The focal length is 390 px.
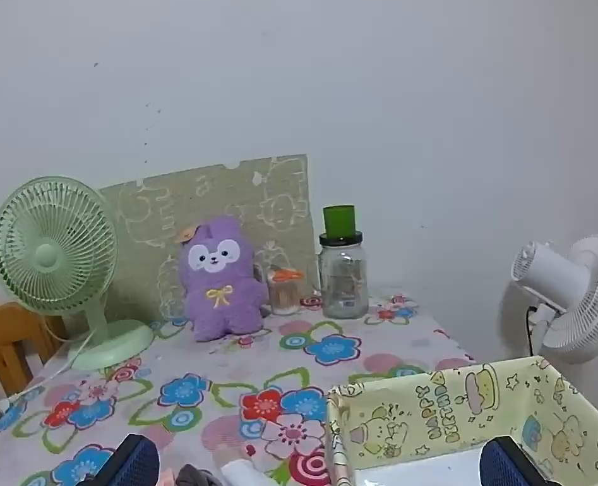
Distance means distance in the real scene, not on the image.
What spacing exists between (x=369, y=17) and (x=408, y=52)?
0.11 meters

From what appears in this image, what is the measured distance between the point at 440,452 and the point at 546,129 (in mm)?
814

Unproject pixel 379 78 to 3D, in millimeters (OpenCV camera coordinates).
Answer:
(152, -333, 716)

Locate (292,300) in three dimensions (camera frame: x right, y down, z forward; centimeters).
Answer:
(-1.2, 10.4, 70.1)

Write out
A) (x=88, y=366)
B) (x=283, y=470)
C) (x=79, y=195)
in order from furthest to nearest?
(x=88, y=366) → (x=79, y=195) → (x=283, y=470)

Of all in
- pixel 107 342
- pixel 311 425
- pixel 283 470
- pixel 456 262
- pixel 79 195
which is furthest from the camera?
pixel 456 262

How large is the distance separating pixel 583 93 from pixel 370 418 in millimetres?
986

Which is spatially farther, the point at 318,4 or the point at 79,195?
the point at 318,4

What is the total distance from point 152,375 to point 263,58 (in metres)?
0.59

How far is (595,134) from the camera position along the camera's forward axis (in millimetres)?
779

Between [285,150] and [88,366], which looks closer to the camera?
[88,366]

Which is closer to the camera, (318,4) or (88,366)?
(88,366)

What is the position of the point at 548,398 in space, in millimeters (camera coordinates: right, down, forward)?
(206, 117, 253)

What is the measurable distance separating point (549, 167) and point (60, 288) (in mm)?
1016

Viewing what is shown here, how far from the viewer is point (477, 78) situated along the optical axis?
2.400 feet

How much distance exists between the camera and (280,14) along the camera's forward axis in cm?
67.2

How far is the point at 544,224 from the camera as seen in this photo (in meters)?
0.81

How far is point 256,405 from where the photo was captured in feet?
1.40

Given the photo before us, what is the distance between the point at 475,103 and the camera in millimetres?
742

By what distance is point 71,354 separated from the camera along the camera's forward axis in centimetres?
59.8

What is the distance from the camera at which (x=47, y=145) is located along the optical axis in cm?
65.8

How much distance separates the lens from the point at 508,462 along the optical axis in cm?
7.7

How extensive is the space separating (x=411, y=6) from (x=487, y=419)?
77.8 cm
